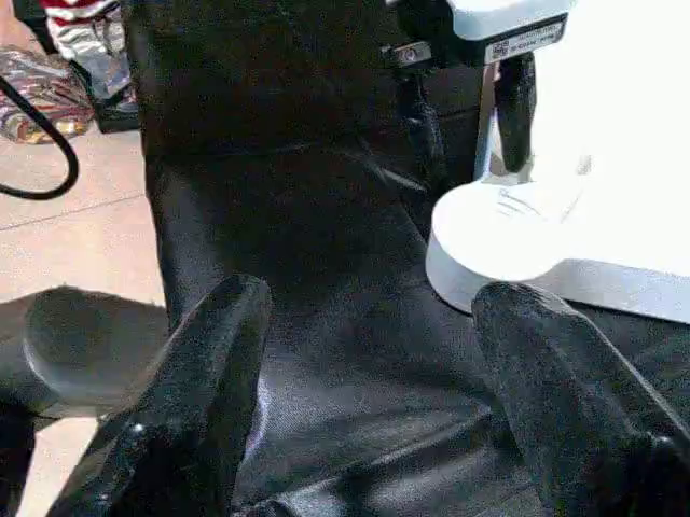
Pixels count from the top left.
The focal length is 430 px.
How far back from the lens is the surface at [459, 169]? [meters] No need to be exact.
Roughly 0.27m from the viewpoint.
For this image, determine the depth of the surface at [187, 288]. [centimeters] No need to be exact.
The surface at [187, 288] sits about 22cm away.
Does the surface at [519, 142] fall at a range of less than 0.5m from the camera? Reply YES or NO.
YES
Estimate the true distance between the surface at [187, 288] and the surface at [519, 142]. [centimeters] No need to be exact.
They're about 19cm apart.
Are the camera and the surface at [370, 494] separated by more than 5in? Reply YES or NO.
YES
